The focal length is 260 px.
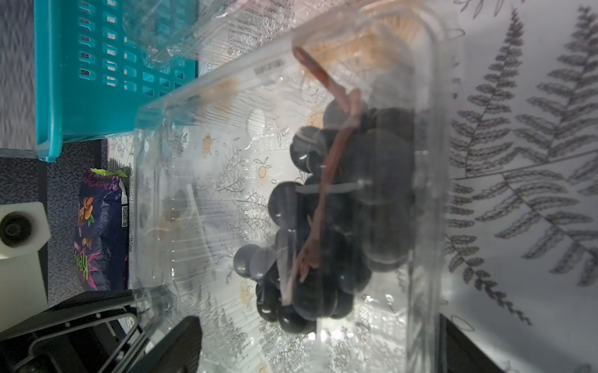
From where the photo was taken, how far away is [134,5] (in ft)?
0.672

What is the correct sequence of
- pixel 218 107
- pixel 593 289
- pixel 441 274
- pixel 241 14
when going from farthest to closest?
1. pixel 218 107
2. pixel 241 14
3. pixel 441 274
4. pixel 593 289

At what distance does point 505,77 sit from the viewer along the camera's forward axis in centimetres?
9.1

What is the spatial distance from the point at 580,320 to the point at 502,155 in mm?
54

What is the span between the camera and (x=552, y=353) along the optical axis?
84 millimetres

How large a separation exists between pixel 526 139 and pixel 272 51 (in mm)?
153

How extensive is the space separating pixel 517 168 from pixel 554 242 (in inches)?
1.00

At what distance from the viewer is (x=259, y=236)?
19.6 centimetres

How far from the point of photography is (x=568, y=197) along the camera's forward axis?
81mm

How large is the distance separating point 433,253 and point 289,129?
10.7cm

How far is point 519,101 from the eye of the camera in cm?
8.8

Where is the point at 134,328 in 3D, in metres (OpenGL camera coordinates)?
(-0.110, -0.089, -0.180)

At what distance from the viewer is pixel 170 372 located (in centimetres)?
8.4

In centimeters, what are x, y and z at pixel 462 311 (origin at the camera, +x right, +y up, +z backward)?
(6.6, -4.7, -10.3)

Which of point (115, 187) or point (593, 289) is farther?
point (115, 187)

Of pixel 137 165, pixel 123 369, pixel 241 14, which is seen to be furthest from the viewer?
pixel 137 165

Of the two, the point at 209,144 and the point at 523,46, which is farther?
the point at 209,144

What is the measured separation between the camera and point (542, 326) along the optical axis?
0.282 feet

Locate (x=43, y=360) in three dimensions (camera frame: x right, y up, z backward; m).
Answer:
(-0.144, -0.092, -0.154)

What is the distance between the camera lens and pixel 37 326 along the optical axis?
153 millimetres

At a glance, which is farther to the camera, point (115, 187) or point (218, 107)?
point (115, 187)

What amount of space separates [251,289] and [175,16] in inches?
9.10
